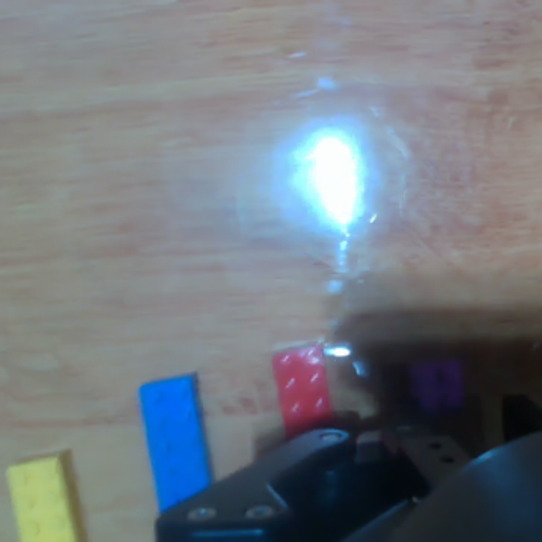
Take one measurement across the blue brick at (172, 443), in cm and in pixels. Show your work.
True span ≈ 1.8 cm
Endpoints: (148, 448), (204, 438)
Span in the image = √((204 - 148)² + (448 - 438)²) = 57 px
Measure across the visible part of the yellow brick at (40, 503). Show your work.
True span ≈ 1.7 cm
Endpoints: (15, 509), (71, 497)
Span in the image = √((71 - 15)² + (509 - 497)²) = 57 px
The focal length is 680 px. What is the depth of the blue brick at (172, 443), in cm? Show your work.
Depth = focal length · true span / span in the image = 680 · 1.8 / 57 = 21.5 cm
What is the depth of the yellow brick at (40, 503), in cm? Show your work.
Depth = focal length · true span / span in the image = 680 · 1.7 / 57 = 20.3 cm
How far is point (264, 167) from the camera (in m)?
0.223
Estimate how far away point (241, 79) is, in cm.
22.3
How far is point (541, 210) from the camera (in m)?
0.226
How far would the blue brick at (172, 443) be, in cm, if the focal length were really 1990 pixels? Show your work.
Depth = focal length · true span / span in the image = 1990 · 1.8 / 57 = 62.8 cm
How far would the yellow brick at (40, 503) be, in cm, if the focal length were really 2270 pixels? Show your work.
Depth = focal length · true span / span in the image = 2270 · 1.7 / 57 = 67.7 cm
